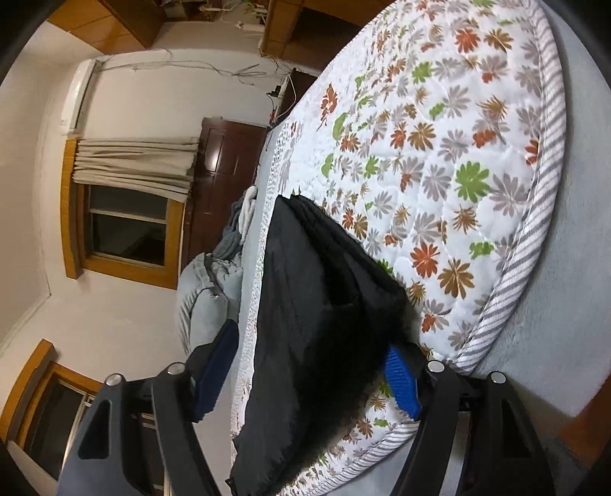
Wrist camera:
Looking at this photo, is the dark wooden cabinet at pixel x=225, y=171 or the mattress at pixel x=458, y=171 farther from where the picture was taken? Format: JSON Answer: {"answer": "dark wooden cabinet"}
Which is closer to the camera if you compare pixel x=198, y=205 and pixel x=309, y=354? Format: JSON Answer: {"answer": "pixel x=309, y=354"}
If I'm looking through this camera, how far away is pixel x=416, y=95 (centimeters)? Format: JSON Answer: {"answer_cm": 8.4}
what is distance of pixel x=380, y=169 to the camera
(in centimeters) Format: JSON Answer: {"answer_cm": 11.5}
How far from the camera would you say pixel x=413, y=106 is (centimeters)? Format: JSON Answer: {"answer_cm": 8.7}
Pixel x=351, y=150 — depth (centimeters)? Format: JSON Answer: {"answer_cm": 14.9}
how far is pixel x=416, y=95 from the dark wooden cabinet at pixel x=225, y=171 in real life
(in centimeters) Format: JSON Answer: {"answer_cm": 205.4}
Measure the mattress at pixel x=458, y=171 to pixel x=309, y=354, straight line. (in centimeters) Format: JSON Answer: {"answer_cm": 10.0}
